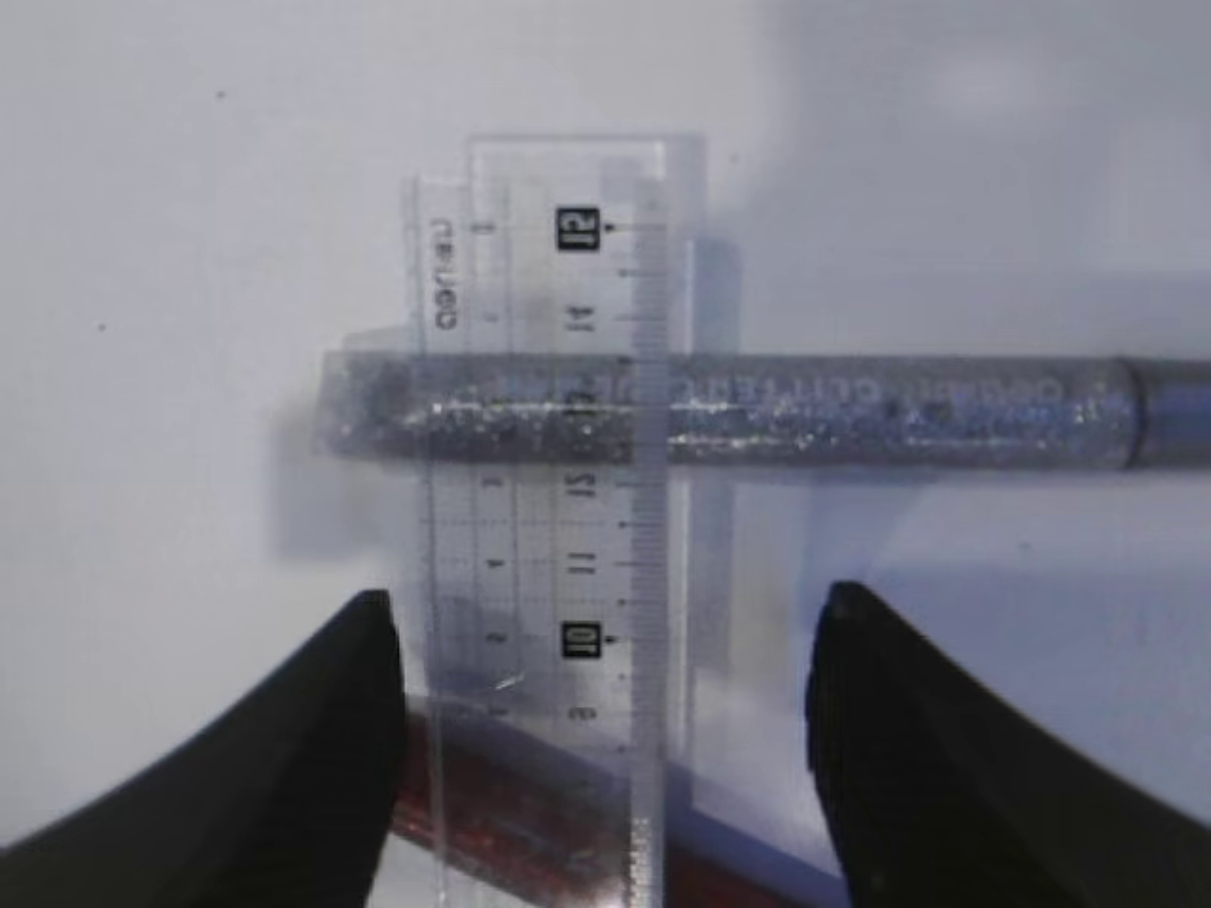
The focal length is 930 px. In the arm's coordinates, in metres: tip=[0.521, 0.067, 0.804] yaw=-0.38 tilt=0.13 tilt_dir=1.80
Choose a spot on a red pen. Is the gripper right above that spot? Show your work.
Red pen: at (513, 816)
Spot straight below the gripper: (599, 613)
Error right in the image ≈ -0.012 m
Error up in the image ≈ -0.030 m
Image right, in the arm's axes = (cos(yaw), sin(yaw)) = (cos(-0.38), sin(-0.38)) = (0.929, -0.371)
Image up, in the arm's axes = (-sin(yaw), cos(yaw)) = (0.371, 0.929)
Move = error right · image right + error up · image up = -0.012 · (0.929, -0.371) + (-0.030) · (0.371, 0.929) = (-0.022, -0.023) m
Target = tip + move = (0.521, 0.067) + (-0.022, -0.023) = (0.499, 0.044) m
Length of the move = √((-0.022)² + (-0.023)²) = 0.032 m
Lined up (within 0.02 m)? 0.032 ≥ 0.02, so no
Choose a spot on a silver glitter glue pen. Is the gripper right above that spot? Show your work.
Silver glitter glue pen: at (757, 409)
Spot straight below the gripper: (599, 613)
Error right in the image ≈ 0.019 m
Error up in the image ≈ 0.028 m
Image right, in the arm's axes = (cos(yaw), sin(yaw)) = (cos(-0.38), sin(-0.38)) = (0.929, -0.371)
Image up, in the arm's axes = (-sin(yaw), cos(yaw)) = (0.371, 0.929)
Move = error right · image right + error up · image up = 0.019 · (0.929, -0.371) + 0.028 · (0.371, 0.929) = (0.028, 0.019) m
Target = tip + move = (0.521, 0.067) + (0.028, 0.019) = (0.549, 0.086) m
Length of the move = √(0.028² + 0.019²) = 0.034 m
Lined up (within 0.02 m)? 0.034 ≥ 0.02, so no
